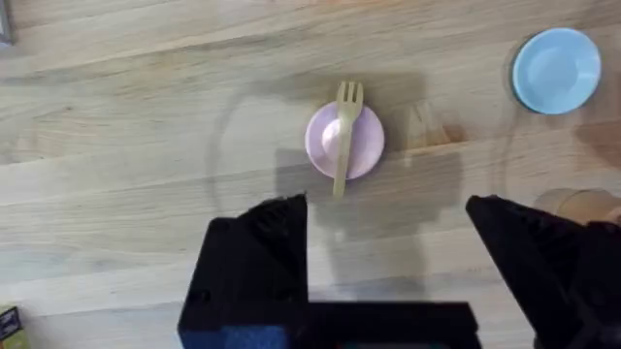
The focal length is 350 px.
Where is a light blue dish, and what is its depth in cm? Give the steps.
Location: (557, 64)
Edges: (512, 71), (600, 71)
Size in the image = 600 − 512 = 88 px
Actual size ≈ 8.0 cm
Distance from the camera = focal length × actual size ÷ size in the image = 350 × 8.0 ÷ 88 = 31.8 cm
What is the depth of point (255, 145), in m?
0.376
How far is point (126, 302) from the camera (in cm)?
41.3
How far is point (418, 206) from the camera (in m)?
0.375
